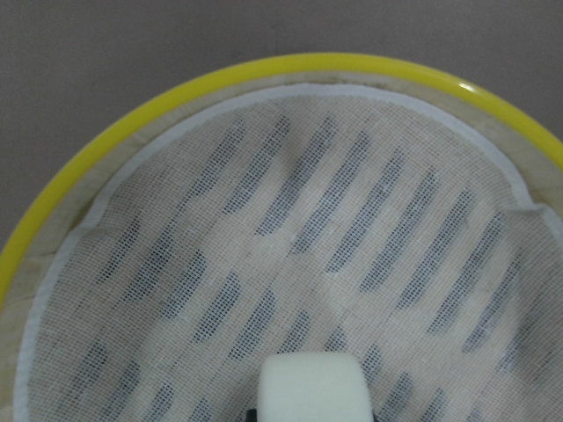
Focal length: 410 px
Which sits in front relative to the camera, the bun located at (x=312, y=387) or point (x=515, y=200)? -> The bun located at (x=312, y=387).
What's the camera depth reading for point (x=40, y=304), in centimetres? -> 15.3 cm.
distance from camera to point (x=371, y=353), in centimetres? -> 16.9 cm.
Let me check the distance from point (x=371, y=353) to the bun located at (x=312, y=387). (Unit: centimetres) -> 5.2 cm.
